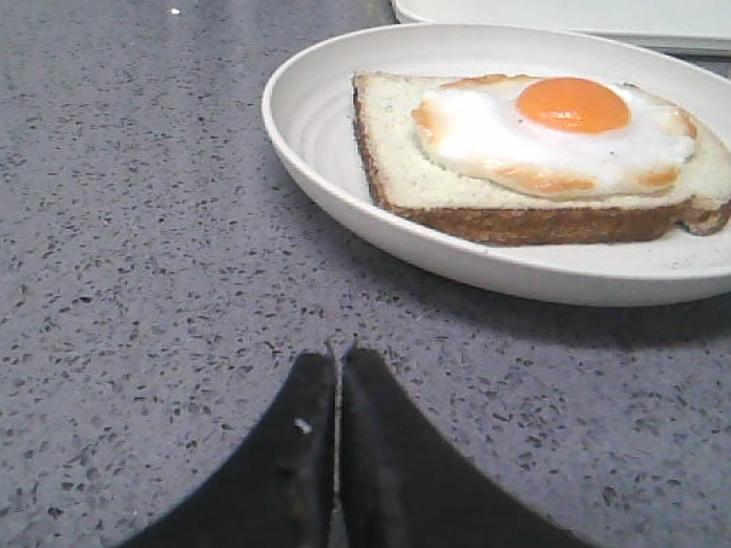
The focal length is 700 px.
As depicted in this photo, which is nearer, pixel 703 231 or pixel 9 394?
pixel 9 394

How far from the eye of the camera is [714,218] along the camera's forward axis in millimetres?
242

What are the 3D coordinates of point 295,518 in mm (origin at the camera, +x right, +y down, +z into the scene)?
(-7, 24, 70)

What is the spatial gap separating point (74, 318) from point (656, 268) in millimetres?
180

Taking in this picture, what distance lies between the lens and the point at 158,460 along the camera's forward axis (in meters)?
0.158

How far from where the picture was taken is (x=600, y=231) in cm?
23.4

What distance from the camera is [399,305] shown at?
0.209m

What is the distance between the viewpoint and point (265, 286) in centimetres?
20.9

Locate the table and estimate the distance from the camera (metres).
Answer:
(63,236), 0.220 metres

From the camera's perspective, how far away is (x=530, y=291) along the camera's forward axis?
0.191 m

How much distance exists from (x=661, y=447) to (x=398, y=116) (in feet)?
0.492

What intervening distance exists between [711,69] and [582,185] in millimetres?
226

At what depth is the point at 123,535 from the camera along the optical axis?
14.0 cm

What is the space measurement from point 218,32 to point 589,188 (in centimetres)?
24.5

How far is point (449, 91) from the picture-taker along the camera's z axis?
26.9cm

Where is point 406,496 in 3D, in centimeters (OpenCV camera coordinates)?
(0.4, 2.3, 7.4)

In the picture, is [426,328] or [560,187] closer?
[426,328]

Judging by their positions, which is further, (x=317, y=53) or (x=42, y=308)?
(x=317, y=53)
